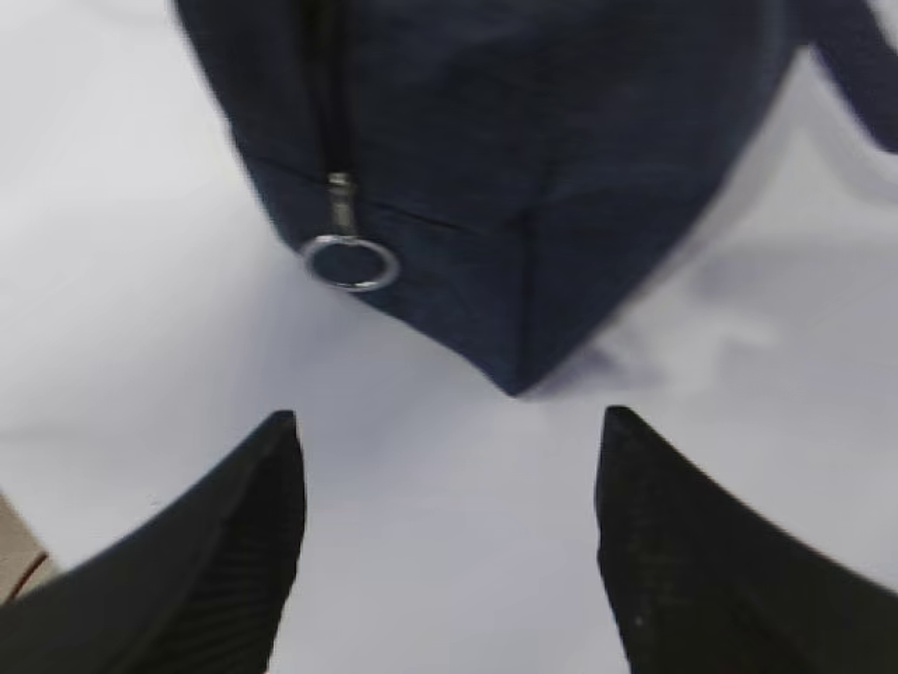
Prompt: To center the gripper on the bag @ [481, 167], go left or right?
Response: Right

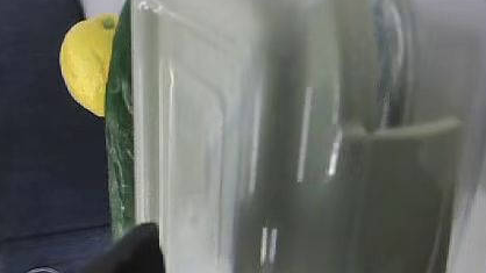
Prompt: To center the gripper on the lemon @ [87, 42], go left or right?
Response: Left

